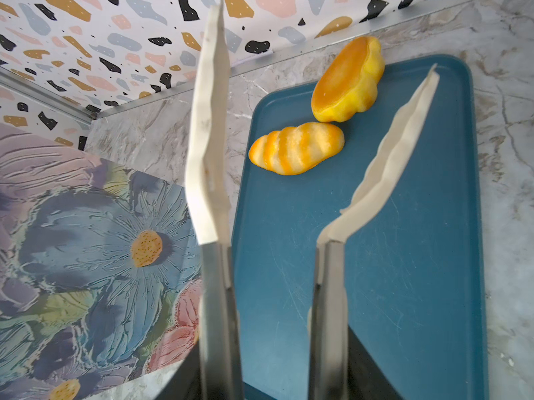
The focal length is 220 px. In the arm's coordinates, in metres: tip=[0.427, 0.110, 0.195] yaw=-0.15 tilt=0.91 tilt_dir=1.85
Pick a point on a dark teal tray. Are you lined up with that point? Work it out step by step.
Dark teal tray: at (413, 256)
Going straight down, the gripper lands at: (351, 298)
Offset right in the image ≈ 0.064 m
Offset up in the image ≈ 0.038 m
Image right, in the arm's axes = (cos(yaw), sin(yaw)) = (cos(-0.15), sin(-0.15)) = (0.989, -0.149)
Image up, in the arm's axes = (-sin(yaw), cos(yaw)) = (0.149, 0.989)
Move = offset right · image right + offset up · image up = 0.064 · (0.989, -0.149) + 0.038 · (0.149, 0.989) = (0.069, 0.028) m
Goal = tip + move = (0.427, 0.110) + (0.069, 0.028) = (0.496, 0.138) m
Distance to move = √(0.069² + 0.028²) = 0.074 m
Lined up (within 0.02 m)? 0.074 ≥ 0.02, so no
